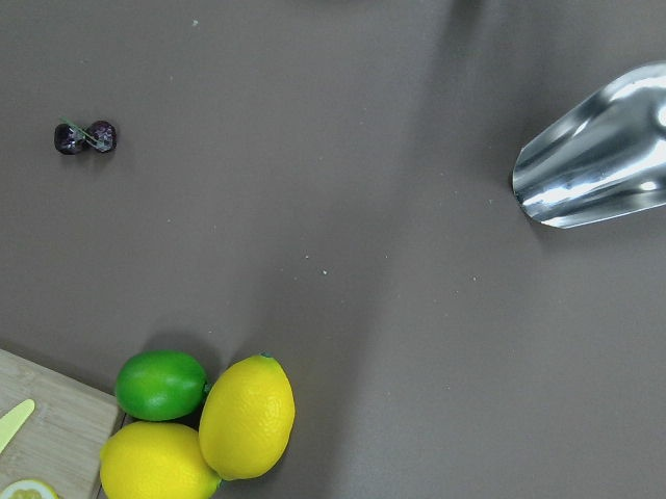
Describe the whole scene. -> A plain grey-brown surface is seen from above, with a shiny metal scoop at the right edge and two small dark cherry-like fruits at the upper left. At the lower left, a green lime and yellow lemons sit beside a light wooden board, which has a cut citrus slice and a yellow-green strip on it.
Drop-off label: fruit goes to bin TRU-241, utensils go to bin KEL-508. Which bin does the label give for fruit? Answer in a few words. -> Bin TRU-241
What's the spatial distance between the surface at (x=494, y=319) and the surface at (x=374, y=244)? -> 11.1 centimetres
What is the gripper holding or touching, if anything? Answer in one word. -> Nothing
How far is the metal scoop seen at (x=599, y=145) away from the surface at (x=611, y=202)? -> 4.3 centimetres
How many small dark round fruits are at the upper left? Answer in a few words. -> Two dark fruits
